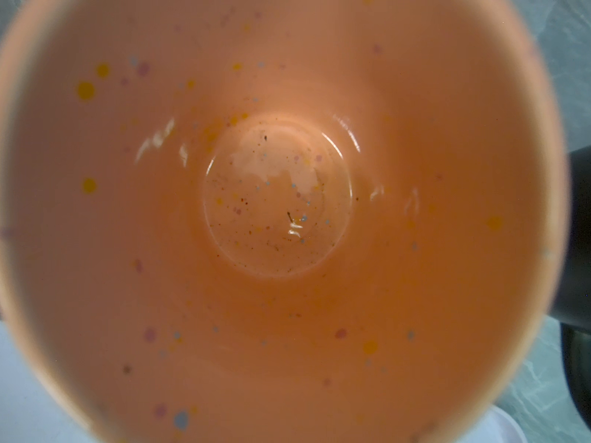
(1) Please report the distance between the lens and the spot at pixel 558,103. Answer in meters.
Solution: 0.179 meters
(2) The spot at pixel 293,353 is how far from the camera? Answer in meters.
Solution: 0.085 meters
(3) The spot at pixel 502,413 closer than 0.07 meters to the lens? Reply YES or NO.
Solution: NO
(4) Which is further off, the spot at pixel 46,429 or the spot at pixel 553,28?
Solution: The spot at pixel 553,28
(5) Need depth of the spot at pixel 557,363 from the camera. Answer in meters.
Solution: 0.174 meters
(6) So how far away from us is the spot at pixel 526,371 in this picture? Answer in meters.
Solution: 0.173 meters
